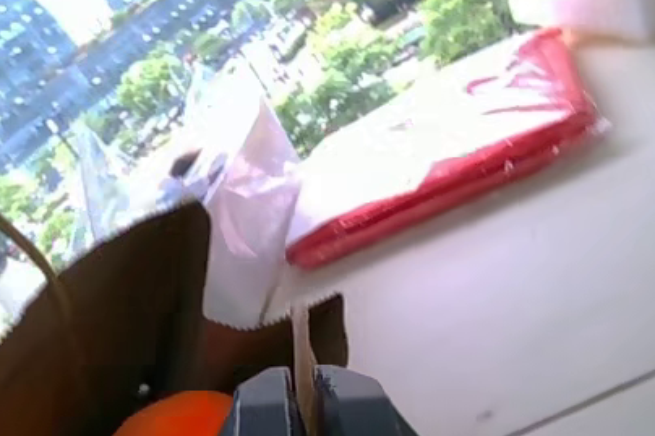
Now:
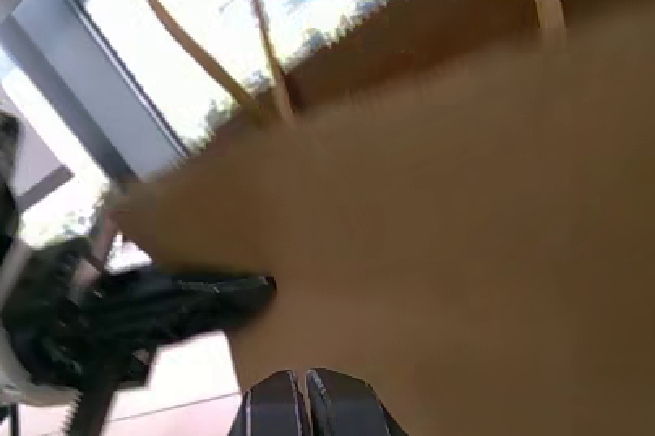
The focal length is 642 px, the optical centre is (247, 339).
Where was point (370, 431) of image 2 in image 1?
on the gripper
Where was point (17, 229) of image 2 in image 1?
out of view
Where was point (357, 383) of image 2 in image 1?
on the gripper
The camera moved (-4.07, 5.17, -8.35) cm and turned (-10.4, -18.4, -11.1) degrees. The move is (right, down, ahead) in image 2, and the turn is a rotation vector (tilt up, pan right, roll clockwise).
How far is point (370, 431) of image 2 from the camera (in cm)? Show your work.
Match in image 1: it moves with the camera, so can't triangulate
Estimated depth ≈ 7.6 cm
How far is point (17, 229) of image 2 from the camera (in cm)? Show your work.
Match in image 1: out of view, so can't triangulate
Estimated depth ≈ 23.0 cm
